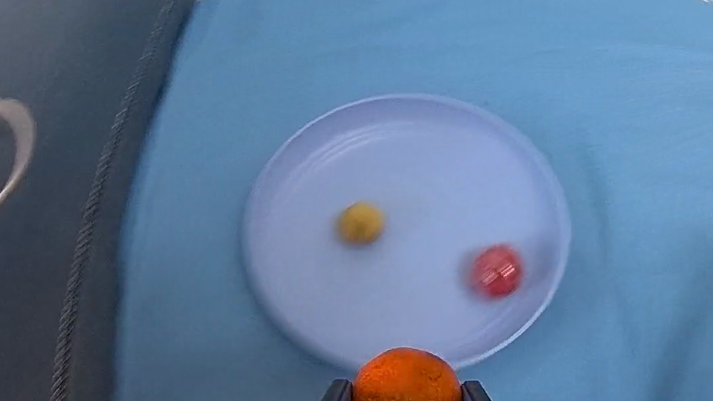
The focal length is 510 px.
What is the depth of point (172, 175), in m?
0.34
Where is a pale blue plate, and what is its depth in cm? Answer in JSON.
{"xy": [459, 182], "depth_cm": 34.1}
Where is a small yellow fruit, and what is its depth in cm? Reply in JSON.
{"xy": [361, 222], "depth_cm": 30.9}
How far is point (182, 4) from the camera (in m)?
0.42
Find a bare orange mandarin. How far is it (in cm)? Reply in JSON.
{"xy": [406, 393], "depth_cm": 13.1}
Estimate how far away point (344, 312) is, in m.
0.30
